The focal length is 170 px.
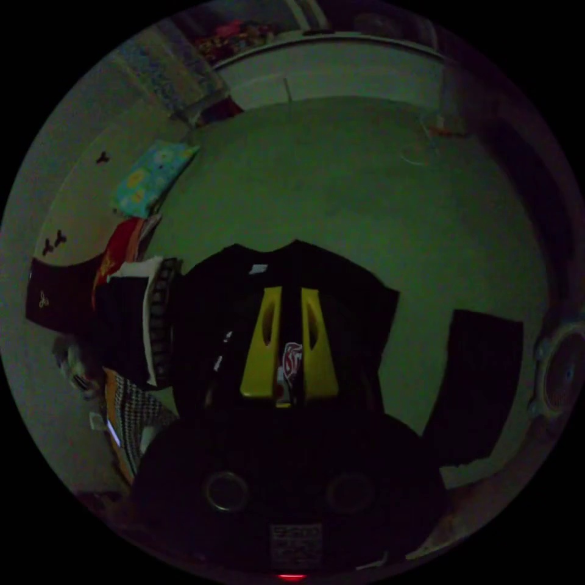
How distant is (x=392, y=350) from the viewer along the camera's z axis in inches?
11.66

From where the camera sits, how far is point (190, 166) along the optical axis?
723 mm

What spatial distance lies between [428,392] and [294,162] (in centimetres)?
74.2

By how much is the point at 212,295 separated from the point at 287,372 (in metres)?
0.282

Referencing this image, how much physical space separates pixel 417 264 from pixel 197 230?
2.215ft

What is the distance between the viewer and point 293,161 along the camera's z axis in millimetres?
483

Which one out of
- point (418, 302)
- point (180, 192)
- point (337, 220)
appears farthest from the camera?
point (180, 192)

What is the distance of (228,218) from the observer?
49.7cm

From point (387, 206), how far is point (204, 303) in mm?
548

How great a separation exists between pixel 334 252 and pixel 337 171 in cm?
28.2

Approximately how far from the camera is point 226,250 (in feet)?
1.463

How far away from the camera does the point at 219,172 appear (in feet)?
1.951

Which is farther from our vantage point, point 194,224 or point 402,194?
point 194,224

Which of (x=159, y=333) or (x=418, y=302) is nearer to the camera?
(x=418, y=302)

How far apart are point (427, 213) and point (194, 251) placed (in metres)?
0.698

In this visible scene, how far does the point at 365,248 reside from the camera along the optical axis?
1.161 feet

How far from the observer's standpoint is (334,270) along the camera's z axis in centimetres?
35.2

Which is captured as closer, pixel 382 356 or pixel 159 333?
pixel 382 356

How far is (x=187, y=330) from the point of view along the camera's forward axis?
44.3 centimetres

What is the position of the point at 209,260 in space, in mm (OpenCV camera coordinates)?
(-246, -111, 461)

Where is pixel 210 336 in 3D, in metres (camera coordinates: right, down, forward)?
(-0.222, 0.099, 0.420)

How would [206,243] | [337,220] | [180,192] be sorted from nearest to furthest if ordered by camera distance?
[337,220]
[206,243]
[180,192]

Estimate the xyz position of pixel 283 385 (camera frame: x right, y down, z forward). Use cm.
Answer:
(-2.2, 18.2, 33.5)
